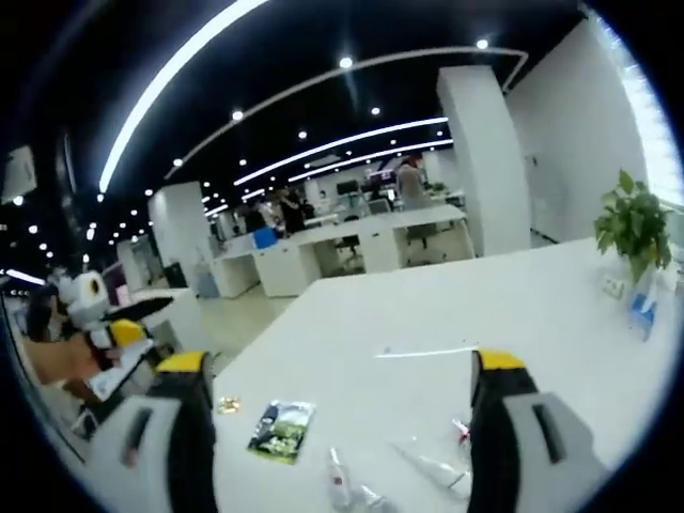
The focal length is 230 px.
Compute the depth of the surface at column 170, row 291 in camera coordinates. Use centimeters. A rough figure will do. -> 185cm
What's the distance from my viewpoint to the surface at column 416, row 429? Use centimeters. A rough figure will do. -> 30cm
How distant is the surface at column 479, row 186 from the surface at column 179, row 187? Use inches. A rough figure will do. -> 208in
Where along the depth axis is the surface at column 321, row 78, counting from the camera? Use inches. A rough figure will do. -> 79in
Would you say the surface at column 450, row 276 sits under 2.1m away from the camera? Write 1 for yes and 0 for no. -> 1
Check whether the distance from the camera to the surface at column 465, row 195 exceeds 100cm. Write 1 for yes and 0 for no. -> 1
